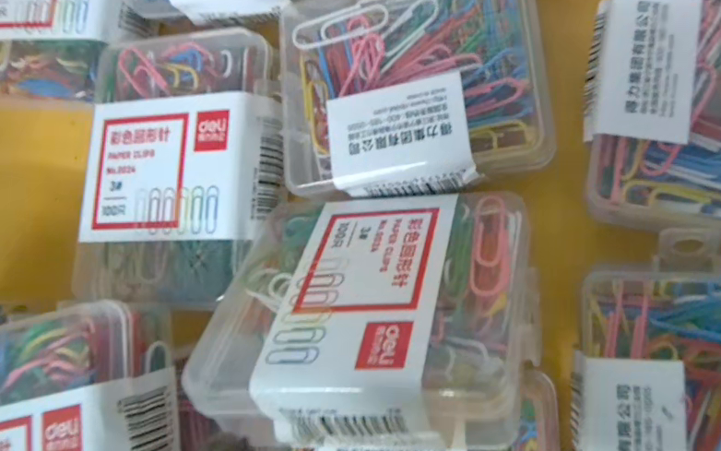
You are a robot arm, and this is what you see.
[request] How far does the camera sit from pixel (511, 409)?
[reply] Roughly 131 millimetres.
[request] Which is at a greater distance from the camera, pixel (230, 220) or pixel (471, 80)?
[reply] Probably pixel (230, 220).
[request] Depth-wise, which is further back, pixel (602, 75) or pixel (4, 144)?
[reply] I'd go with pixel (4, 144).
[request] Give the depth of pixel (569, 104) relative to the camera.
[reply] About 161 millimetres from the camera.
[request] In this picture, how far from the camera is pixel (56, 416)?
[reply] Its depth is about 156 millimetres.
[request] How far is pixel (602, 75) from pixel (569, 104)?
[reply] Looks like 25 millimetres.
